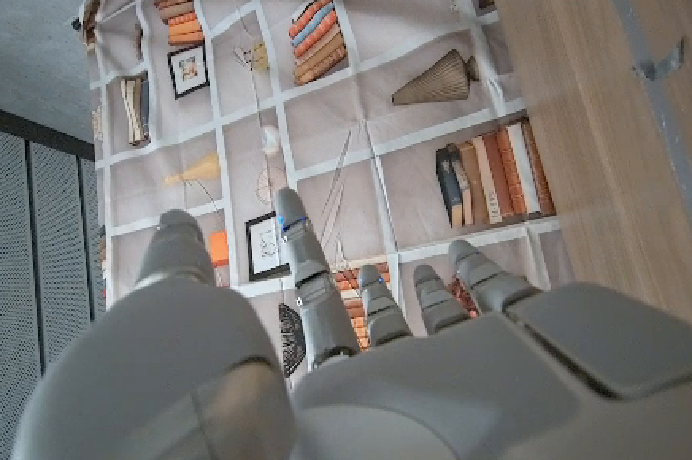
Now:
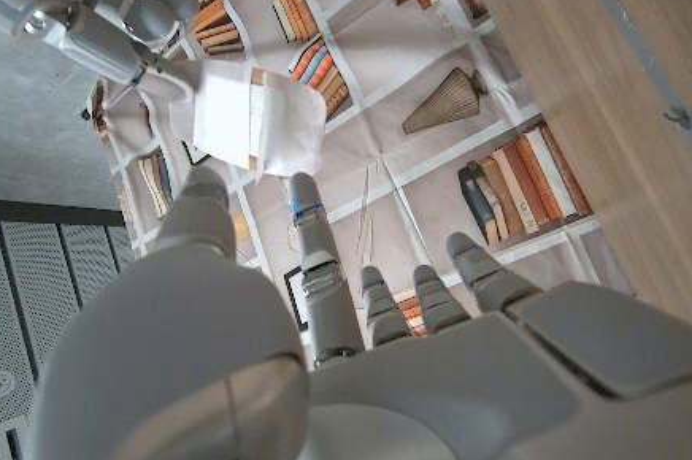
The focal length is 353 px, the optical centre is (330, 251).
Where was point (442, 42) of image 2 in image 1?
[445, 22]
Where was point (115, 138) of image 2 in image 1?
[101, 54]
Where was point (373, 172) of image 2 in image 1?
[355, 136]
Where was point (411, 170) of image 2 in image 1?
[392, 141]
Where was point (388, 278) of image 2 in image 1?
[348, 243]
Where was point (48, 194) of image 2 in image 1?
[22, 106]
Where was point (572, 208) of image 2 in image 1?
[536, 206]
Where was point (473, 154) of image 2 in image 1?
[454, 137]
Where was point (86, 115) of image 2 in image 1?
[77, 24]
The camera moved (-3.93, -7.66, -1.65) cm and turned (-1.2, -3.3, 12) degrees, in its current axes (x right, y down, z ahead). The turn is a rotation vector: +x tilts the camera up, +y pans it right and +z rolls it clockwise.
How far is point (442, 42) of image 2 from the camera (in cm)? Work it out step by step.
Same point in image 1: (445, 22)
Lens distortion: small, but non-square pixels can throw off triangulation
Depth ≈ 58.2 cm
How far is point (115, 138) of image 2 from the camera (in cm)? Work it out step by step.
Same point in image 1: (101, 54)
Lens distortion: small, but non-square pixels can throw off triangulation
Depth ≈ 92.7 cm
